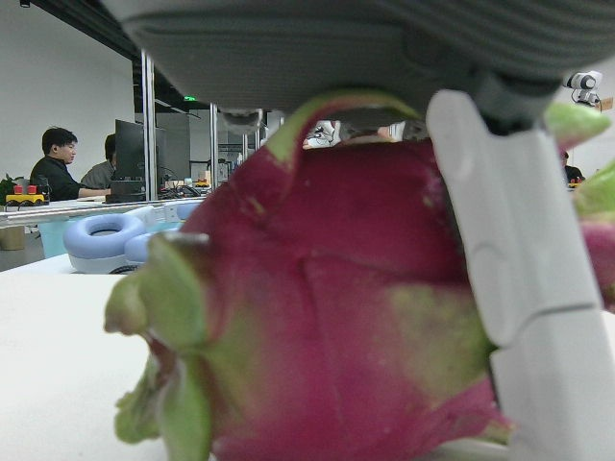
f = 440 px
1. Quick check: how far is the point at (551, 250) from the fruit at (317, 317)? Give it in m.
0.041 m
2. Compute the depth of the fruit at (317, 317) in camera coordinates. Give it in m.
0.083 m
3. How far does the point at (488, 344) sit from the point at (276, 36)? Give it in m.
0.066 m
4. distance from camera to the point at (231, 56)? Give it in m.
0.080 m
5. Depth of the point at (488, 344) from the viewer? Give it in m.
0.081 m
6. Along the viewing direction, how far away is the point at (303, 19)? Give it in m.
0.071 m
7. does the camera sit more than 0.031 m from the point at (563, 209)
yep
8. Give me the range from the camera to the point at (551, 250). Give it in m.
0.066 m
